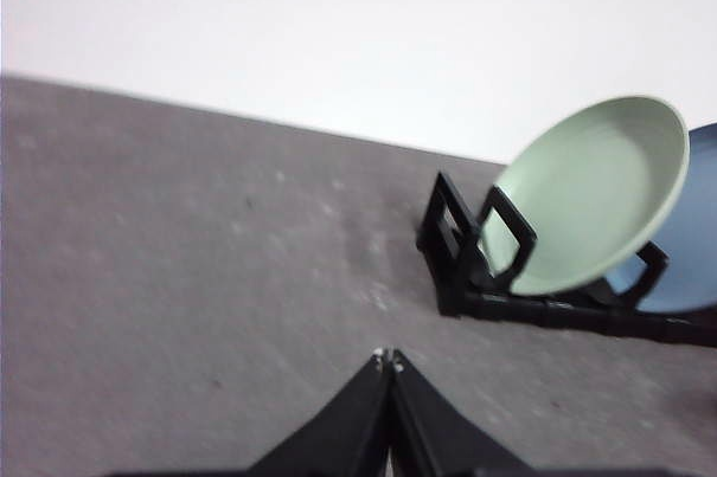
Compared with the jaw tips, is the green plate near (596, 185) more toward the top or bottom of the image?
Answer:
Top.
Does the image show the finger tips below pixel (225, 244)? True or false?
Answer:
True.
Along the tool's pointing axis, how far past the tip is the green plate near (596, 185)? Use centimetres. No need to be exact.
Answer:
About 35 cm.
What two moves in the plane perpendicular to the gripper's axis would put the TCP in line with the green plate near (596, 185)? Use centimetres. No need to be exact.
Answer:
Right 18 cm / down 3 cm.
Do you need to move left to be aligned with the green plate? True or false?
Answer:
False.
